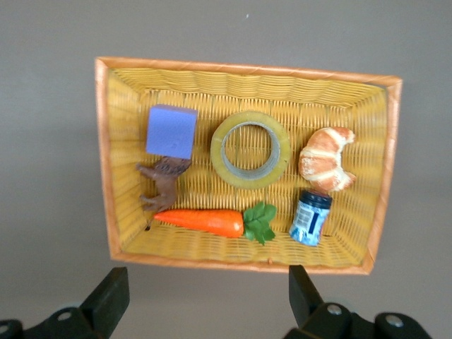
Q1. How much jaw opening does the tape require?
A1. Approximately 11.0 centimeters.

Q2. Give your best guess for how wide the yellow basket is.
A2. Approximately 39.5 centimeters.

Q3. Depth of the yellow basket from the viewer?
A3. Approximately 40.1 centimeters.

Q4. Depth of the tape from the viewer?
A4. Approximately 39.2 centimeters.

